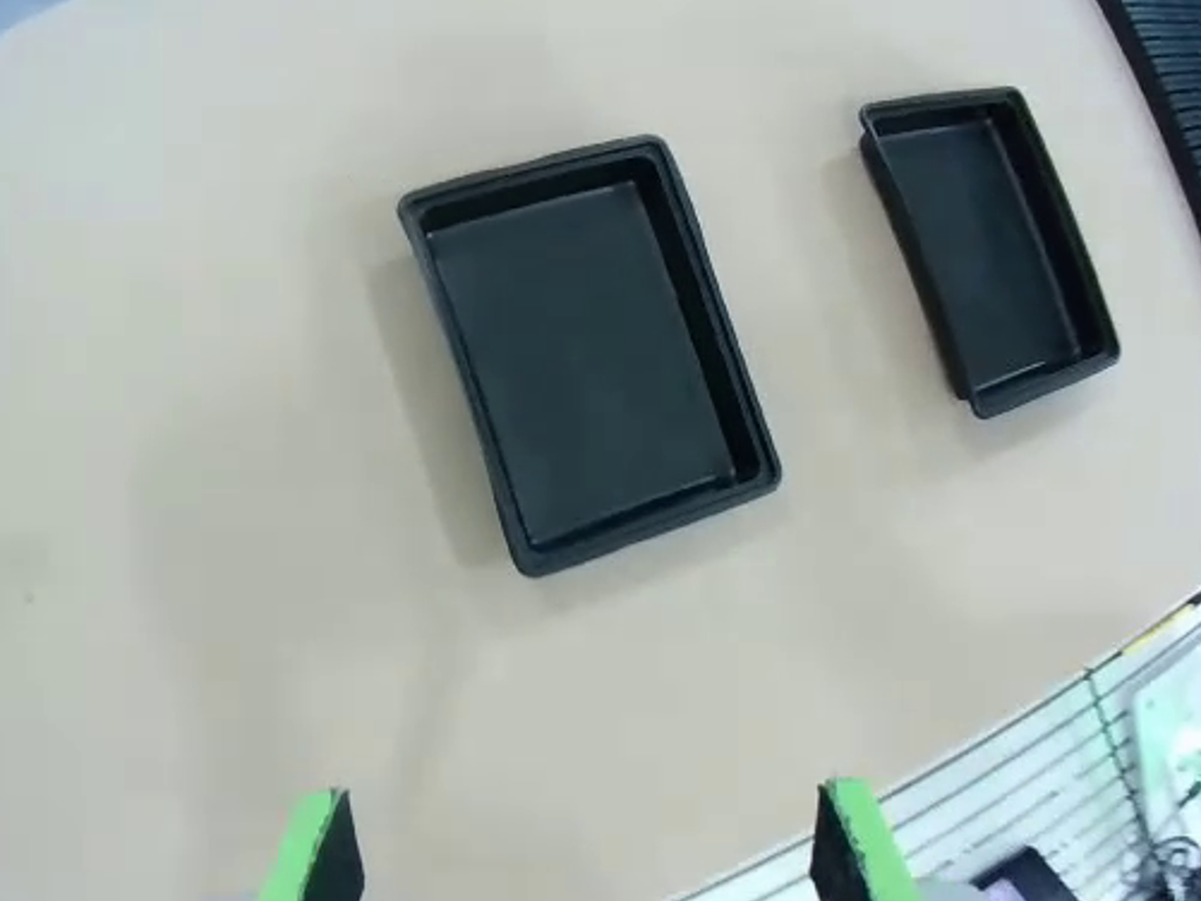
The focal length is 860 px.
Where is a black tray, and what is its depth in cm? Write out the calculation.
Pixel: (571, 286)
Opposite edges: (530, 164), (652, 532)
Size in pixels = sqrt((652 - 530)^2 + (532 - 164)^2) = 388 px
Physical size: about 18.8 cm
Depth = focal length * physical size / size in pixels = 860 * 18.8 / 388 = 41.7 cm
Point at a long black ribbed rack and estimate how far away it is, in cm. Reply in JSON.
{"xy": [1173, 29], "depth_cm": 49.8}
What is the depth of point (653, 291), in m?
0.430
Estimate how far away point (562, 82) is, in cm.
41.8
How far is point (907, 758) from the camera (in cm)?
47.6
